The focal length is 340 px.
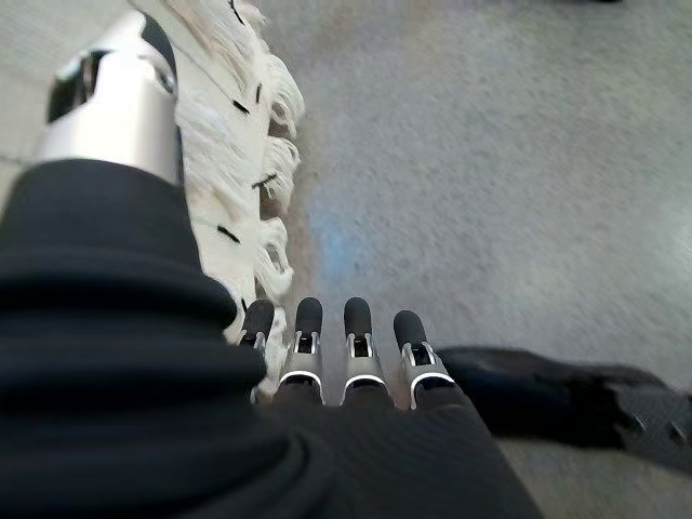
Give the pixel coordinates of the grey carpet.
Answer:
(487, 162)

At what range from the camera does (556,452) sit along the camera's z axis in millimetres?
250
